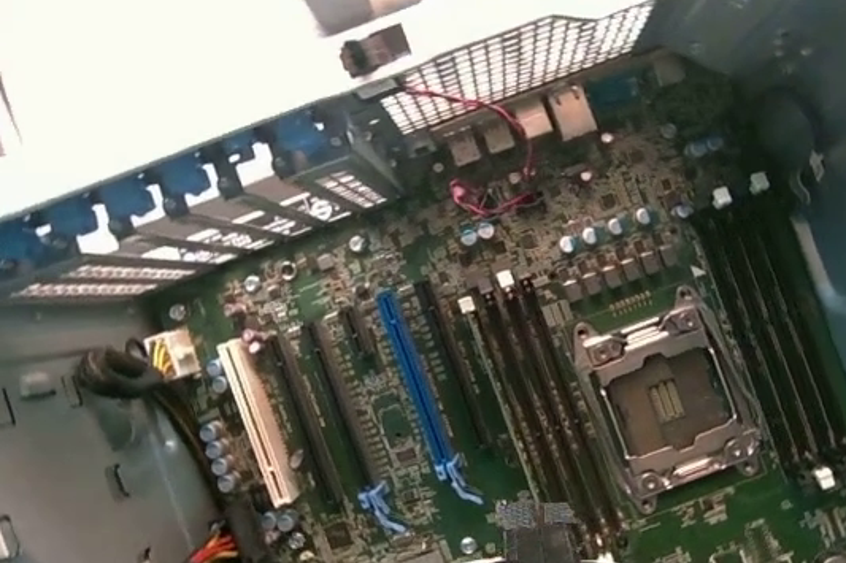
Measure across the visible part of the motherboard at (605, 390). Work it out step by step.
Actual size ≈ 30.9 cm
Edges: (258, 511), (822, 316)
Size in the image = √((822 − 258)² + (511 − 316)²) = 597 px
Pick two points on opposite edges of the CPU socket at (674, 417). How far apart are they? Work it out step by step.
Actual size ≈ 8.5 cm
Edges: (640, 321), (697, 478)
Size in the image = √((697 − 640)² + (478 − 321)²) = 167 px
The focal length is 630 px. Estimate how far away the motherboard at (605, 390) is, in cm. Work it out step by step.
Distance from the camera = focal length × actual size / size in the image = 630 × 30.9 / 597 = 32.6 cm
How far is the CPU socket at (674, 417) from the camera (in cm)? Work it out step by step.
Distance from the camera = focal length × actual size / size in the image = 630 × 8.5 / 167 = 32.1 cm
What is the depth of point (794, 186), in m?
0.306
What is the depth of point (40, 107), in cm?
34.3
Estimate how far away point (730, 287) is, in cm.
32.1
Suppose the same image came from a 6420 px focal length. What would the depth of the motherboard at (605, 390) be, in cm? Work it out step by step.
Distance from the camera = focal length × actual size / size in the image = 6420 × 30.9 / 597 = 332.3 cm
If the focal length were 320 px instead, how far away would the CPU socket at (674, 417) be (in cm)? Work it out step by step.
Distance from the camera = focal length × actual size / size in the image = 320 × 8.5 / 167 = 16.3 cm
